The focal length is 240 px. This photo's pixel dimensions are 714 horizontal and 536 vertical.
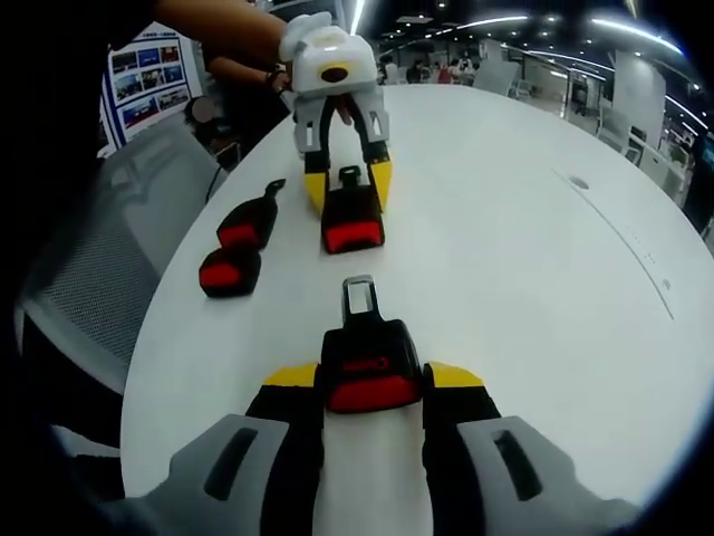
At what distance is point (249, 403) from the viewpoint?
0.119 m

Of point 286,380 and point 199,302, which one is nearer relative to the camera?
point 286,380

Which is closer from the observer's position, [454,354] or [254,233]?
[454,354]

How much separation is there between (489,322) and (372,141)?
0.188 m

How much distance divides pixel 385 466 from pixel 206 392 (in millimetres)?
128

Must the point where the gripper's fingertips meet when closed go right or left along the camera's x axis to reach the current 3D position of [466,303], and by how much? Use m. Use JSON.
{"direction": "right", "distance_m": 0.067}

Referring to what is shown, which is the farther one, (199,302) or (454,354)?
(199,302)

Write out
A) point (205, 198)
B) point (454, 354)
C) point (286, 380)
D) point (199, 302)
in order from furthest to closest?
point (205, 198), point (199, 302), point (454, 354), point (286, 380)

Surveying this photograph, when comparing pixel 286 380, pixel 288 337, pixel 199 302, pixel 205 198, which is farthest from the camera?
pixel 205 198

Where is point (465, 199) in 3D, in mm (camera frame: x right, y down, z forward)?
(111, -72, 235)

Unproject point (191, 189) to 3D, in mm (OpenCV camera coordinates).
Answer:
(-320, -140, 336)

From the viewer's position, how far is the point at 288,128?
24.35 inches

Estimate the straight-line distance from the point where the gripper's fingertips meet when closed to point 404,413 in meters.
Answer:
0.031

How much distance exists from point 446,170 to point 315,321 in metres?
0.257

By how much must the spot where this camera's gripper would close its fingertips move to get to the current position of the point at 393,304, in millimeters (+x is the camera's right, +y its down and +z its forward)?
(16, -35, 34)

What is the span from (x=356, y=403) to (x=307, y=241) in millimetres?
156

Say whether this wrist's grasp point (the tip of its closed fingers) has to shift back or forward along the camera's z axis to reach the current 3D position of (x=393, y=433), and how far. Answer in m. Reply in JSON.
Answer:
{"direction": "back", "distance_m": 0.024}

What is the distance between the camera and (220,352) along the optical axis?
0.146 m

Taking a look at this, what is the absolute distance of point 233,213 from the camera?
217mm

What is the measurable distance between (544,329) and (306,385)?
153 mm

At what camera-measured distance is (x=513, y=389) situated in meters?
0.104

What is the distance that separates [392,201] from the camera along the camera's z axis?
246mm

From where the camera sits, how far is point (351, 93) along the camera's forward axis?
7.40 inches

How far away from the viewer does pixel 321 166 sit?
21.3cm

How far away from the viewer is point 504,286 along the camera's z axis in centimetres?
15.4

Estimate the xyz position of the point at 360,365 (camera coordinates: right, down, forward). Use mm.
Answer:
(-1, 48, 107)

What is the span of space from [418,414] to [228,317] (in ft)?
0.518
